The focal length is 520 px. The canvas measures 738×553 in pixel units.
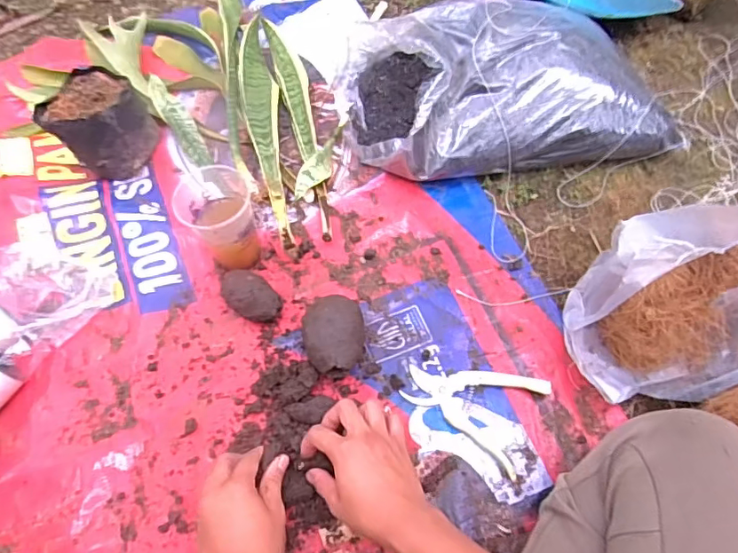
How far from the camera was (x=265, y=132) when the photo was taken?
78.8 cm

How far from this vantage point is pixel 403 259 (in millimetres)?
700

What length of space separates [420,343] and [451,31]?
44.9 centimetres

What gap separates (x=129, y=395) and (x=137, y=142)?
388 millimetres

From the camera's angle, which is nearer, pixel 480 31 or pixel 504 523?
pixel 504 523

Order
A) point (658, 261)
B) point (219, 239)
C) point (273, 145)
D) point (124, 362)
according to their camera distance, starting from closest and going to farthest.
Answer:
point (658, 261), point (219, 239), point (124, 362), point (273, 145)

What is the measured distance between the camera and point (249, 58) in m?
0.91

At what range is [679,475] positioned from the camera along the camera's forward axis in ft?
1.33

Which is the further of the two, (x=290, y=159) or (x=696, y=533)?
(x=290, y=159)

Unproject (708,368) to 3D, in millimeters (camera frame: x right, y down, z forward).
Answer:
(349, 94, 544)

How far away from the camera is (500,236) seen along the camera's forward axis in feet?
2.31

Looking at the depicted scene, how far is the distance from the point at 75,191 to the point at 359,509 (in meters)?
0.66

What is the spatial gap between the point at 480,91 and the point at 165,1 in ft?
2.73

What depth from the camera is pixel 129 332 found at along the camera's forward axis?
683 mm

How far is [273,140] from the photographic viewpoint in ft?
2.55

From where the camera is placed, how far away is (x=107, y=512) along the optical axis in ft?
1.91

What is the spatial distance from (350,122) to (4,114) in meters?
0.67

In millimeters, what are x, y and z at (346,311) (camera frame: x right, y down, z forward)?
(-25, 39, 601)

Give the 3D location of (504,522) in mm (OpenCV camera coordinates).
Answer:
(141, 253, 553)

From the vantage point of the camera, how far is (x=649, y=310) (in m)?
0.54

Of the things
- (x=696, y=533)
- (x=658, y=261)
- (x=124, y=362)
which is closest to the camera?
(x=696, y=533)

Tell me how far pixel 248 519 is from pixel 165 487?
0.17m
